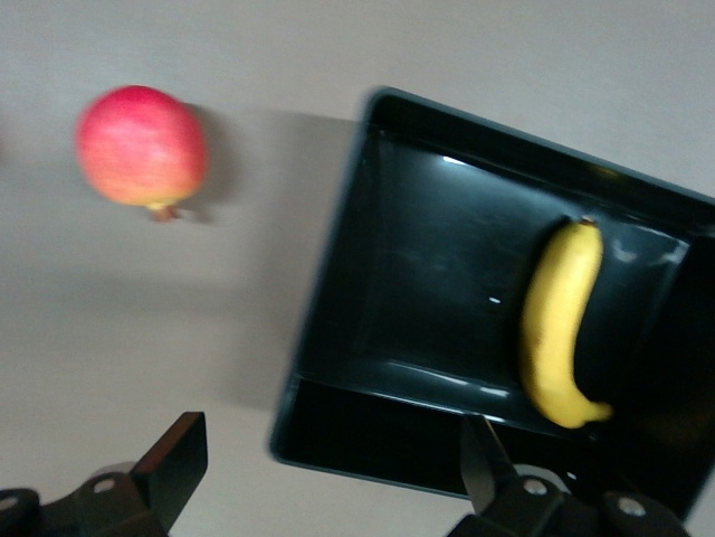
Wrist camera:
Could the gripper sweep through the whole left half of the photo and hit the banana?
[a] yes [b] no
b
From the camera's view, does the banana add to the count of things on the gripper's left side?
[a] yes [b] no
b
